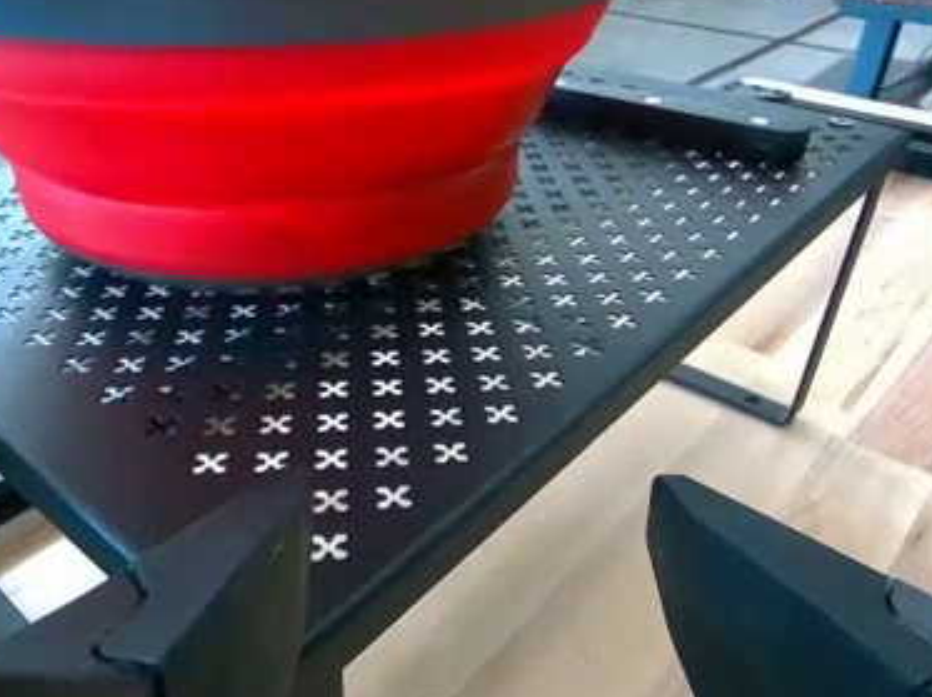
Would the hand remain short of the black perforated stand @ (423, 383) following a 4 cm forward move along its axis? Yes.
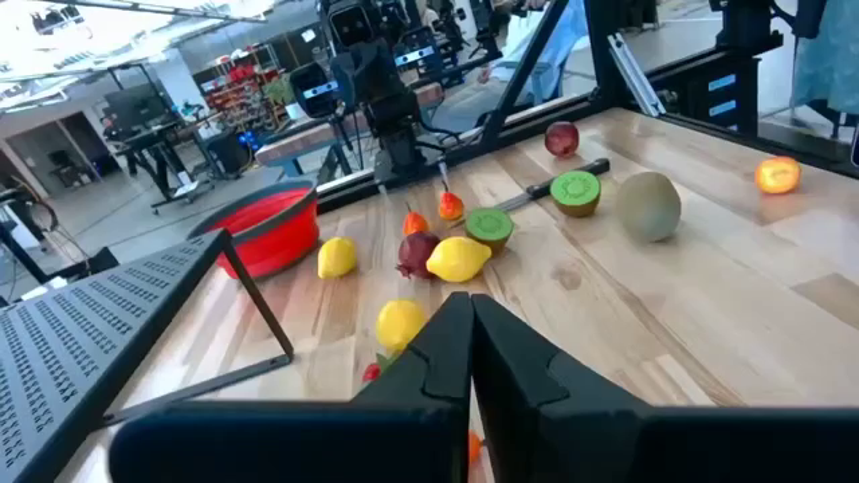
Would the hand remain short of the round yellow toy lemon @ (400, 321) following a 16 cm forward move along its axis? Yes.
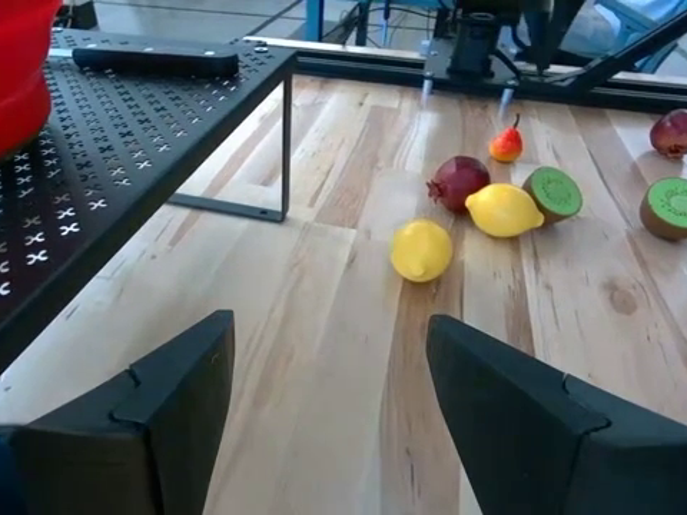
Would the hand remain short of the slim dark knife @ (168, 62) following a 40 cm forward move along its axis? No.
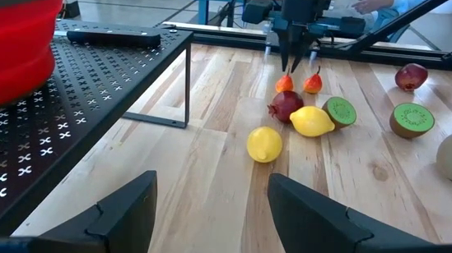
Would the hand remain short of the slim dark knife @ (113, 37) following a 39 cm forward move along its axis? No.
